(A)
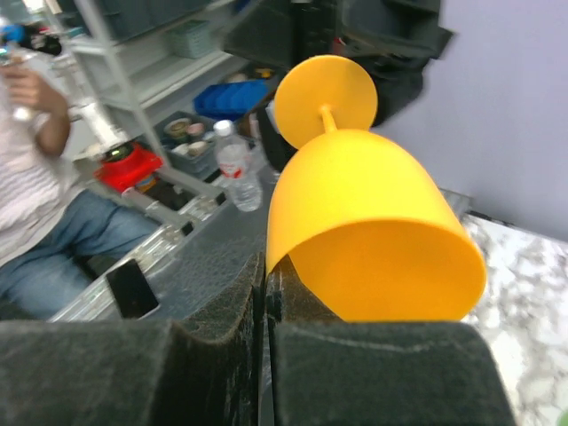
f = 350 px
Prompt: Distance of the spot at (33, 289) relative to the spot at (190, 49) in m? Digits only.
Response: 1.765

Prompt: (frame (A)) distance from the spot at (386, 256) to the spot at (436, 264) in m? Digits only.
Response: 0.026

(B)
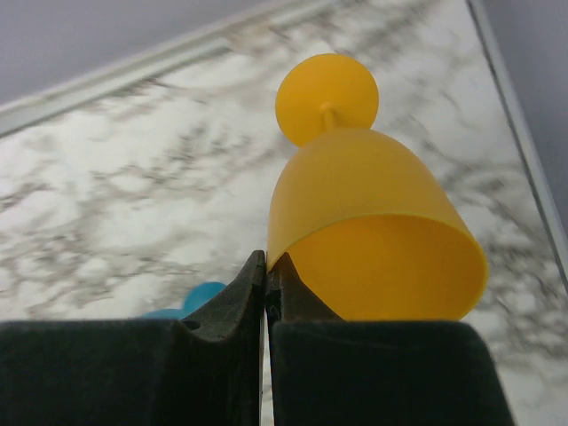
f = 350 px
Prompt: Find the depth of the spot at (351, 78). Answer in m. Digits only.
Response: 0.245

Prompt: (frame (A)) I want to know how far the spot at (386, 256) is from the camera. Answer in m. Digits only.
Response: 0.174

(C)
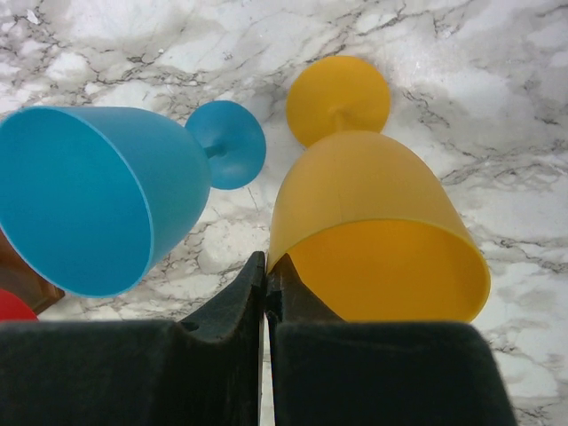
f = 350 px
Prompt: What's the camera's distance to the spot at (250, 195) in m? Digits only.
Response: 0.305

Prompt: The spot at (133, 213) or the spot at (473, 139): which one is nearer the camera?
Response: spot at (133, 213)

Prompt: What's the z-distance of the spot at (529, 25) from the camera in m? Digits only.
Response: 0.223

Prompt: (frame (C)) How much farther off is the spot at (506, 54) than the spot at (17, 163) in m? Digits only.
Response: 0.078

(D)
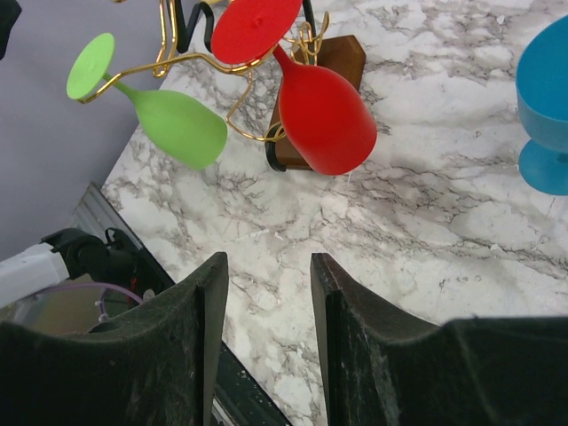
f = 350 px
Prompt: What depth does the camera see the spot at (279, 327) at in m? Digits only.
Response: 0.474

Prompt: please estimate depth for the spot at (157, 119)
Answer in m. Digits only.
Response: 0.396

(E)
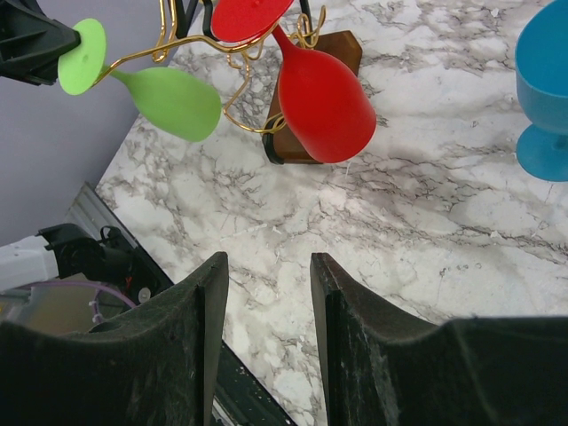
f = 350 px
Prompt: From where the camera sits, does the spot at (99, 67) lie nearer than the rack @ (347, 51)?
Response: yes

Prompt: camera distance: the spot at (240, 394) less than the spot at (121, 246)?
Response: yes

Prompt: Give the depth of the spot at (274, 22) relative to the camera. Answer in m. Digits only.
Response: 0.221

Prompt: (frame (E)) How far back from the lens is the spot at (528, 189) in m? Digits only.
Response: 0.360

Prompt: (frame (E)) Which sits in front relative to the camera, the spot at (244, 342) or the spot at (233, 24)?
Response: spot at (233, 24)

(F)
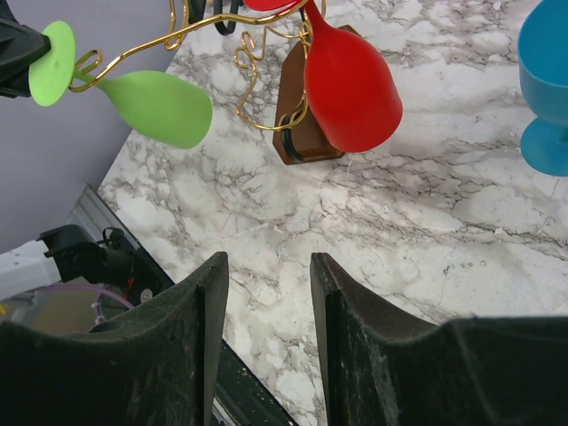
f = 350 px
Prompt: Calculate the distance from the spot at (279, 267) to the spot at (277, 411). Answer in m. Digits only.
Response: 0.179

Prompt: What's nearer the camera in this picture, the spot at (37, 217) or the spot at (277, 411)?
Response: spot at (277, 411)

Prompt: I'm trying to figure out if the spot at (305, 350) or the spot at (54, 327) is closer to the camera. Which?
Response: spot at (305, 350)

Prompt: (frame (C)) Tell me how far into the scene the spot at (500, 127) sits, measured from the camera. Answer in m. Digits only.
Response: 0.245

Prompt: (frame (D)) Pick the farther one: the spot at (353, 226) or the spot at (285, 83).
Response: spot at (353, 226)

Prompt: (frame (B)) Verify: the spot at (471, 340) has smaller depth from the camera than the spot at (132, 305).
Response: yes

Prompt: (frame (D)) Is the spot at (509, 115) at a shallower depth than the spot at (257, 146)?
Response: yes

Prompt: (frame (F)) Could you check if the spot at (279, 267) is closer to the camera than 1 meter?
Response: yes

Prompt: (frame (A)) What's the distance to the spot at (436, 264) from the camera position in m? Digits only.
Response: 0.155

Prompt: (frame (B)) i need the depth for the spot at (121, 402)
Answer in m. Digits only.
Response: 0.030

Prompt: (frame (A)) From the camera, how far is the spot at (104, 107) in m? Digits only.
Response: 2.097

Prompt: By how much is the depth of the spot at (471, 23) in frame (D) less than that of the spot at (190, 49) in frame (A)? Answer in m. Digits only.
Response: 1.716

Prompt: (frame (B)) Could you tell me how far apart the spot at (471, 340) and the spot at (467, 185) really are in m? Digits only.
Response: 0.377

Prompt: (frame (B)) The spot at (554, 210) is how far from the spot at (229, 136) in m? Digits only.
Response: 0.351

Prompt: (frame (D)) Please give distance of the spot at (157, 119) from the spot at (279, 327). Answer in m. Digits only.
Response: 0.305

